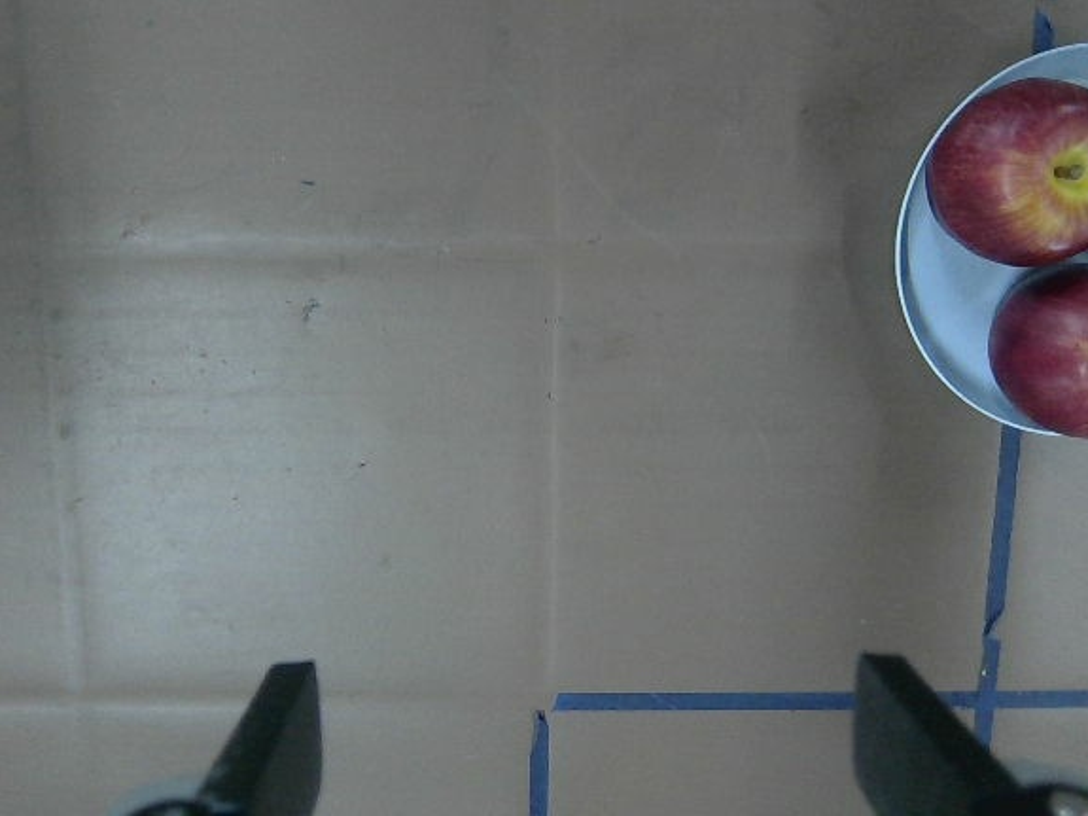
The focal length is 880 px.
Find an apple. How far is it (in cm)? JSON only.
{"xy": [1024, 167], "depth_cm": 35.6}
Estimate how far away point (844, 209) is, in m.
0.43
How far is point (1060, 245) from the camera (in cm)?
36.2
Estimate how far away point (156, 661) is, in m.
0.46
